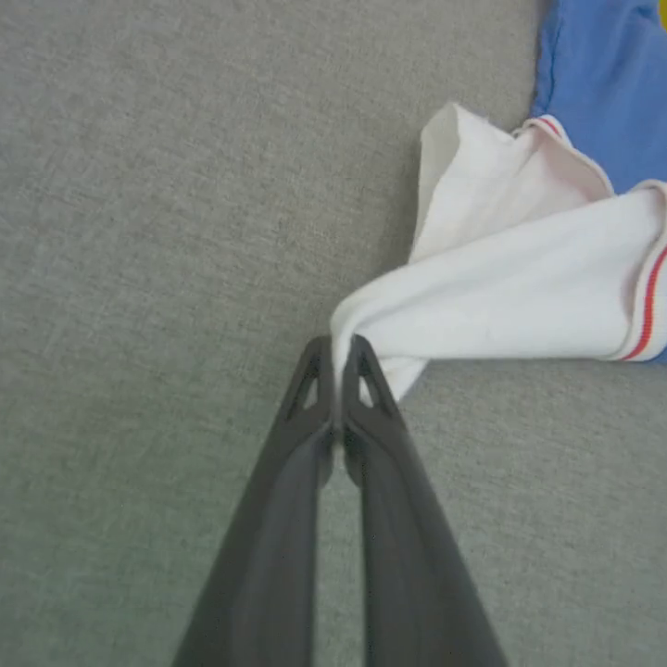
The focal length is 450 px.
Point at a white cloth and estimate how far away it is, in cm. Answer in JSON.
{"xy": [512, 285], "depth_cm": 12.8}
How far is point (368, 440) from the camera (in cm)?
7.4
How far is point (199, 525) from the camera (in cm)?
11.5
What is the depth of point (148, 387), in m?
0.12
